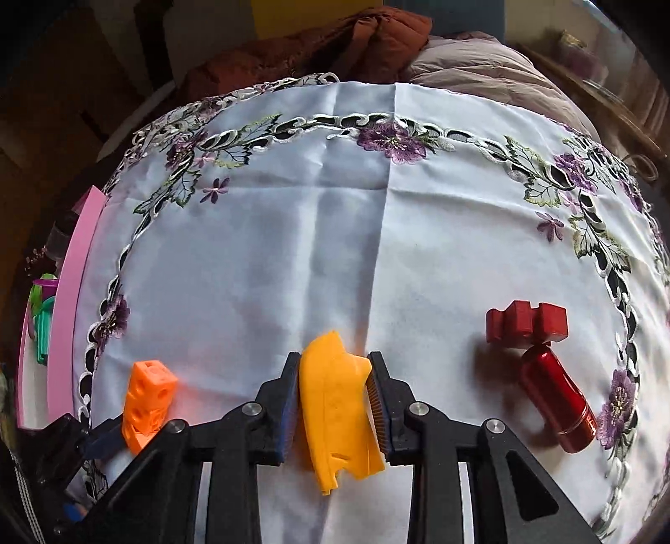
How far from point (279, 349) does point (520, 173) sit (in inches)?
9.08

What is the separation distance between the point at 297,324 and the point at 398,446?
84mm

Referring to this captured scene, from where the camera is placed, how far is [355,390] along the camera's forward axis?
96 mm

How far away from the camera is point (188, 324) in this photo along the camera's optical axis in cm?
14.0

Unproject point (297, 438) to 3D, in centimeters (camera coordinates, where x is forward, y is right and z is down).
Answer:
(10.9, -1.7, 7.0)

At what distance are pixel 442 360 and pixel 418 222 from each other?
8.4 centimetres

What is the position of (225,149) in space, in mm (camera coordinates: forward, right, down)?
(206, -105, -139)

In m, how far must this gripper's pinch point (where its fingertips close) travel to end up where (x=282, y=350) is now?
0.028

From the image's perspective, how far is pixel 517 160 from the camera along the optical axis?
16.5 cm

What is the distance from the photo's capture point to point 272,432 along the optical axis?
7.1cm

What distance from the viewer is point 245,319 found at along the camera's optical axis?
0.452ft

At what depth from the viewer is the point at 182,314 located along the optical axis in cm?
14.3

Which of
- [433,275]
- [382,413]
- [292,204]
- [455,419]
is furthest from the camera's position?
[292,204]

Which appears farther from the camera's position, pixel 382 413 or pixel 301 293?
pixel 301 293

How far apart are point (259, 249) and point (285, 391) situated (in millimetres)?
96

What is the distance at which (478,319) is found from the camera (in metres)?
0.124

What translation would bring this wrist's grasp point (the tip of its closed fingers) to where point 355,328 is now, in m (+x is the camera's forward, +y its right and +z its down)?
(0.000, 0.010, -0.018)

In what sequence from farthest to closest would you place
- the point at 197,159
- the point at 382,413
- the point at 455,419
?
the point at 197,159, the point at 455,419, the point at 382,413

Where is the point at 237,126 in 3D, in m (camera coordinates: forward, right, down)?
(0.222, -0.103, -0.179)

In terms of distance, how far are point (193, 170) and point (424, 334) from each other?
23.9 cm

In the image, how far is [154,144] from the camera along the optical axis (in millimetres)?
251

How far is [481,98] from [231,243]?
1.073ft

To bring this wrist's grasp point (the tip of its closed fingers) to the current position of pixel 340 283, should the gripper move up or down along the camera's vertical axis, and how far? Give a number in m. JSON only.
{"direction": "up", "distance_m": 0.042}

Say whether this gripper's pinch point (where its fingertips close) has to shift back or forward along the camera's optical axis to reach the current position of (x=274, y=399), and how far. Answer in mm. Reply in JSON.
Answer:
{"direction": "back", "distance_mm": 44}

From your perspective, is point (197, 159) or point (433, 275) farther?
point (197, 159)

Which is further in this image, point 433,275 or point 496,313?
point 433,275

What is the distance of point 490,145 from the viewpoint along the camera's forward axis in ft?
0.570
